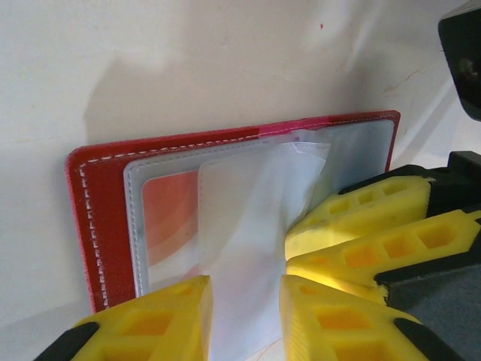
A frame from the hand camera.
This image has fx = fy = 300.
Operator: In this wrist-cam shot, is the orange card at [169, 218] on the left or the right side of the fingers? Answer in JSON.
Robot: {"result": "left"}
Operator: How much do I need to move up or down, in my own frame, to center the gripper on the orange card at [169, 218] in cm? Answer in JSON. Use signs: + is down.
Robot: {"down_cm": -2.2}
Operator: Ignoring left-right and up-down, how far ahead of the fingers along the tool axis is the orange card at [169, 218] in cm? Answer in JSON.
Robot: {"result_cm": 0.7}
